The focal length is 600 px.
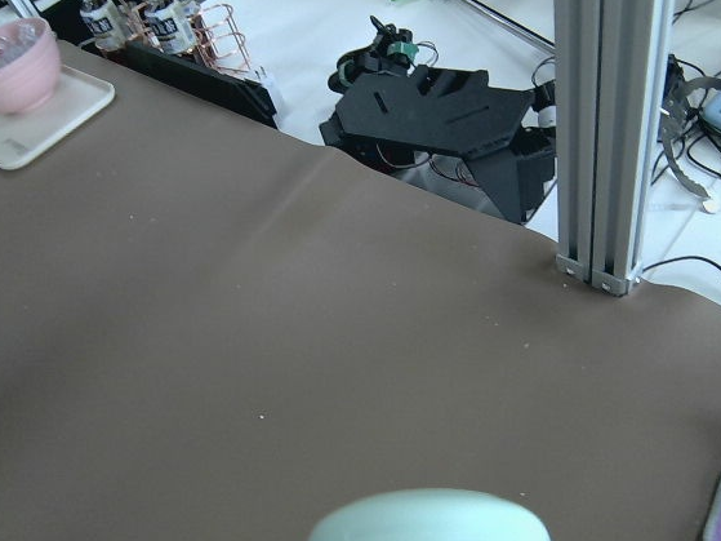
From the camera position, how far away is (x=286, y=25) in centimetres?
123.1

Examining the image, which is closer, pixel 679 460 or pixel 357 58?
pixel 679 460

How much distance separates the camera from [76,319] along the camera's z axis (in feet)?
2.22

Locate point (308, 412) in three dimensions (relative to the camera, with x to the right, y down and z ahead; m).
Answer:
(-0.045, 0.124, 0.525)

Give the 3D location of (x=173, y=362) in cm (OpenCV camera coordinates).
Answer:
(-18.6, 9.1, 60.2)

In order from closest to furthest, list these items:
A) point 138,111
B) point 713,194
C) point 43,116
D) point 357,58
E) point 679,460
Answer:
point 679,460
point 713,194
point 357,58
point 138,111
point 43,116

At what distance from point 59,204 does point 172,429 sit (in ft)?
1.46

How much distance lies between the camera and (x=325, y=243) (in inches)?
25.69

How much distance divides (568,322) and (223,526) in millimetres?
331

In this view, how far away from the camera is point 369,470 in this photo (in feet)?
1.57

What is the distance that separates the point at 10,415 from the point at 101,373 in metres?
0.10

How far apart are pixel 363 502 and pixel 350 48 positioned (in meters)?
1.08

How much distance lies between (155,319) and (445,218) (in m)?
0.33

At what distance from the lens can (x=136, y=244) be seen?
0.74 m

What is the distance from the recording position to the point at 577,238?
19.72 inches

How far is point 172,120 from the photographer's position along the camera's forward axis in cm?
90.4

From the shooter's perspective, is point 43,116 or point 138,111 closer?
point 138,111

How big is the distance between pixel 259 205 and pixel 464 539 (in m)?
0.63

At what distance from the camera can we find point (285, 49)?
3.815 feet

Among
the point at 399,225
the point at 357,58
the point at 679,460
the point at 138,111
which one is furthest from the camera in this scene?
the point at 138,111

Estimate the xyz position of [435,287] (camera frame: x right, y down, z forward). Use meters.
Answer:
(0.072, 0.016, 0.576)

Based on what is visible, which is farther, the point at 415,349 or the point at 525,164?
the point at 525,164

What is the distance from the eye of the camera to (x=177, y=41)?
1018 mm
